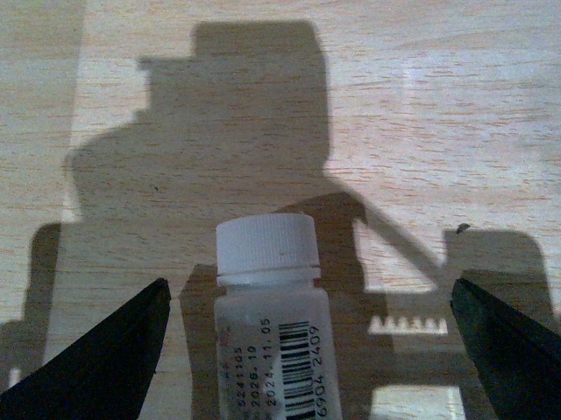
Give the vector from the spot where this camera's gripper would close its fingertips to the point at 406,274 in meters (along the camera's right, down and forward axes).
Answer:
(0.031, -0.004, 0.007)

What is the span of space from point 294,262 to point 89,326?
7.4cm

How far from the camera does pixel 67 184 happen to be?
120 mm

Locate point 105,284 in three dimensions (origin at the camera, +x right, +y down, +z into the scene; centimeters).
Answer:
(-5.7, 2.3, 11.2)

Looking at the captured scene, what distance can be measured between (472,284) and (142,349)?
0.09 metres

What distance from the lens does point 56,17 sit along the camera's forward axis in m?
0.13

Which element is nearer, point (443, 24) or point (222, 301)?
point (222, 301)

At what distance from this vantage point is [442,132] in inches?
4.48

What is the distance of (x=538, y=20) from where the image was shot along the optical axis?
0.12m

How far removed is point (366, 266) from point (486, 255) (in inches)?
1.45

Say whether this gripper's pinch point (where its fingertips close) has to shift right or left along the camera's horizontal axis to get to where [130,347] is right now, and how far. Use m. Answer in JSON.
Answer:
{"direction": "left", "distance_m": 0.042}

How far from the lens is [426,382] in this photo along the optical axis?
0.10m

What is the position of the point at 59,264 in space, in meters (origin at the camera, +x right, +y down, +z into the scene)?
(-0.073, 0.017, 0.114)

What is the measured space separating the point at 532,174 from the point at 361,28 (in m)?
0.07

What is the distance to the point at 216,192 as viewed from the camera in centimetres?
11.6

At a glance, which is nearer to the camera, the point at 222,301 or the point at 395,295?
the point at 222,301

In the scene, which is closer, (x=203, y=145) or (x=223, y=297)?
(x=223, y=297)

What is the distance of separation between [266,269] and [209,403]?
0.05 meters

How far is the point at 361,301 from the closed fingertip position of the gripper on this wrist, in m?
0.02

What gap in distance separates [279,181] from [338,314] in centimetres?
4.6

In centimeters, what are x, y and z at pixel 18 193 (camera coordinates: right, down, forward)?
(-9.1, -0.7, 12.0)

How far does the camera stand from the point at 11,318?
11.2 cm

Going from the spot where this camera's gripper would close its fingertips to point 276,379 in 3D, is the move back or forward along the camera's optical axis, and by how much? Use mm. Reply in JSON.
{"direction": "back", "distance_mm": 25}

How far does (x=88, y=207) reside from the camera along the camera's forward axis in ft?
0.39

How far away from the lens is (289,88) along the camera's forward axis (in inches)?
4.72
